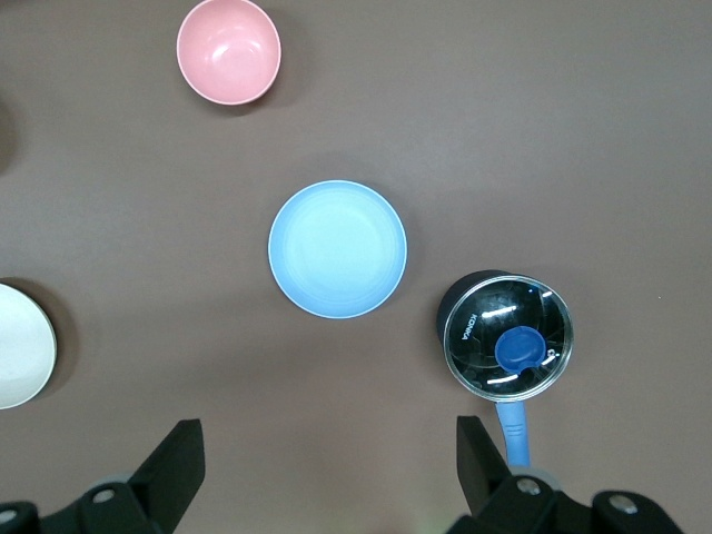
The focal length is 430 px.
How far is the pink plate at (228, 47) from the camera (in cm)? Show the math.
Physical span: about 13.9 cm
Edges: (177, 52), (280, 52)
Apparent span = 280 - 177 = 103 px
Depth = focal length * physical span / apparent span = 430 * 13.9 / 103 = 58.0 cm
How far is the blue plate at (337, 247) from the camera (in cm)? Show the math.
Physical span: about 19.6 cm
Edges: (307, 188), (368, 311)
Apparent span = sqrt((368 - 307)^2 + (311 - 188)^2) = 137 px
Depth = focal length * physical span / apparent span = 430 * 19.6 / 137 = 61.5 cm
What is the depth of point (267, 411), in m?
0.670
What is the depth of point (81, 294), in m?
0.652
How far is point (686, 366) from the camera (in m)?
0.647
